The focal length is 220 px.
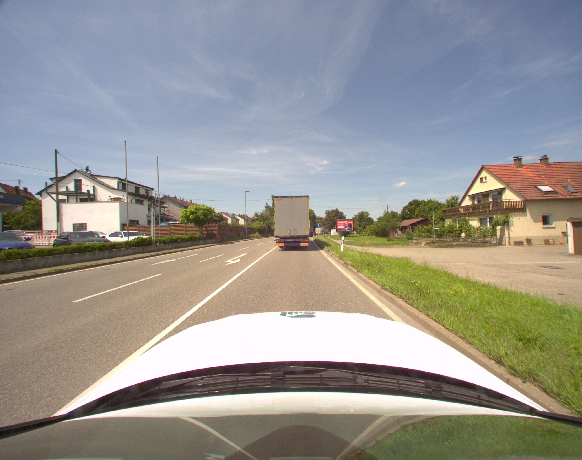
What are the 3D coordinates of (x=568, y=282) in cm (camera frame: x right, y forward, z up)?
(984, 783, -191)

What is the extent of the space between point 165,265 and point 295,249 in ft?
29.9

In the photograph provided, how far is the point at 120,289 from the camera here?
5.75 metres

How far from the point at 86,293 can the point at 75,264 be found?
20.5 feet

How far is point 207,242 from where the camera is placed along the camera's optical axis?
23327 mm

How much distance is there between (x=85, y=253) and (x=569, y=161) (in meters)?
46.7

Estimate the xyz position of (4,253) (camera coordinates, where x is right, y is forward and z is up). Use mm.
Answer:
(-10669, 7987, -889)

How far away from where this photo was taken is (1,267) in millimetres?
7646

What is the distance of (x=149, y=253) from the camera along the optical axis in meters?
13.9

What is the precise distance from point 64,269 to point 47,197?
33642mm

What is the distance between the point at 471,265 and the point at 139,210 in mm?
35033

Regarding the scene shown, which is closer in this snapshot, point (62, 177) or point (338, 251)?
point (338, 251)

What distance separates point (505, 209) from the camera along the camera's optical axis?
21.8m

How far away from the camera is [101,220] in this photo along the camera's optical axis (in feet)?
83.5

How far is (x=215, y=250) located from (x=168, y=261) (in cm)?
584

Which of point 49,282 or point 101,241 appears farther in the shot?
point 101,241

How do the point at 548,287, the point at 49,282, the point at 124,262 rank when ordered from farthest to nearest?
the point at 124,262 > the point at 548,287 > the point at 49,282

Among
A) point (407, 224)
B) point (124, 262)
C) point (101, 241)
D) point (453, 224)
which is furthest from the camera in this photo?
point (407, 224)

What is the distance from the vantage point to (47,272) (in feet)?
25.8

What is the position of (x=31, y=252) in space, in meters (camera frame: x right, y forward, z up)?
(-10.50, 8.66, -0.92)

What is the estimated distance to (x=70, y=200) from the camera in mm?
29950

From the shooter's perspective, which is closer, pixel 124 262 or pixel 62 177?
pixel 124 262

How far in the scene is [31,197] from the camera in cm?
5556
